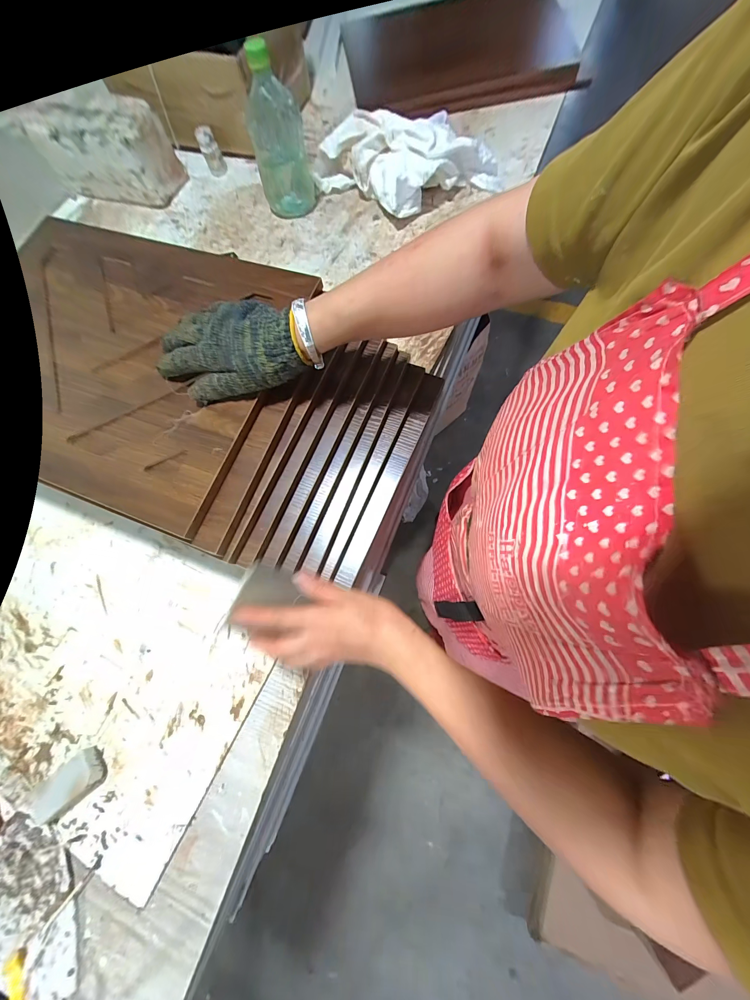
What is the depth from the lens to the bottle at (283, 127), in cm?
51.9
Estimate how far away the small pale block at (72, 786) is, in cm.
35.9
